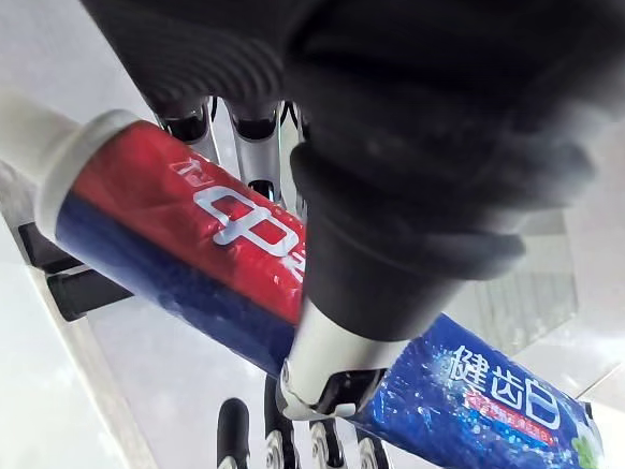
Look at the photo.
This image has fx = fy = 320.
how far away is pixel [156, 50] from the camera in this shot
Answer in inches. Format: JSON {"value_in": 2.9}
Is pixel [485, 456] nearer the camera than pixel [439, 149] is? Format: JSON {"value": false}
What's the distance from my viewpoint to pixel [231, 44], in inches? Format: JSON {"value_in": 2.7}
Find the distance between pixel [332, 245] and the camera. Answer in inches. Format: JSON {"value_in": 2.5}
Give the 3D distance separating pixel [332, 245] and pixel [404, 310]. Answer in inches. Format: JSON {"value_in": 0.8}
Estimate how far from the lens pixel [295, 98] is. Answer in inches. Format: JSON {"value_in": 2.3}
